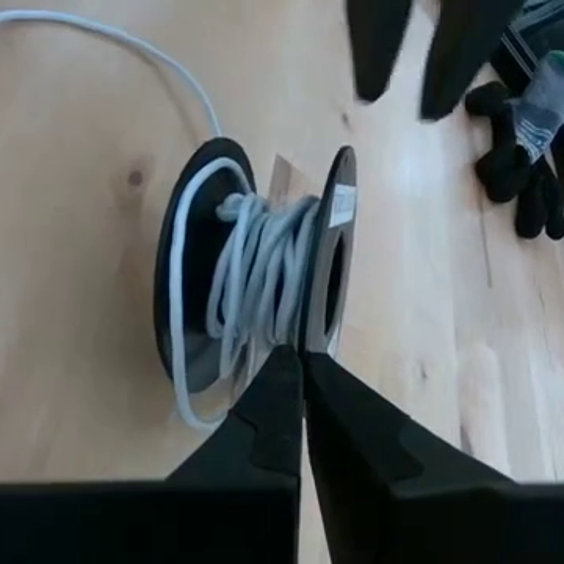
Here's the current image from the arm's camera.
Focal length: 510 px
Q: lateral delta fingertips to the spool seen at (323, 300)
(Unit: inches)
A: Right 0.2 in
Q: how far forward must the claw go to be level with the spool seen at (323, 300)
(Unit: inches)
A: 0.4 in
